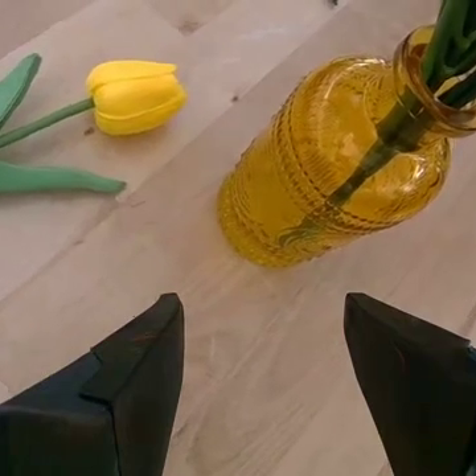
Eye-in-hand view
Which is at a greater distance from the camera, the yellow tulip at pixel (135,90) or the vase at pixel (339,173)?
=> The yellow tulip
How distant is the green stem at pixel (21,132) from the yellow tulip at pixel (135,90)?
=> 5.5 centimetres
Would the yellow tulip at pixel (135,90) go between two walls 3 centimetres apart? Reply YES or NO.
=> NO
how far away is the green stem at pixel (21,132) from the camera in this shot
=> 19.3 centimetres
